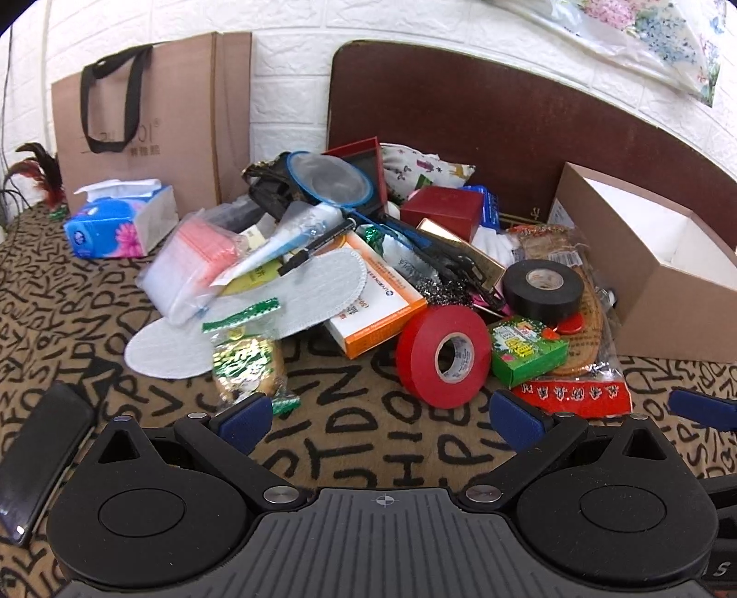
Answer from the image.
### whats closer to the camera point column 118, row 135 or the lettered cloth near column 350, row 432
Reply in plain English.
The lettered cloth near column 350, row 432.

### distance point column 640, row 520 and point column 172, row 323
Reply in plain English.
About 12 in.

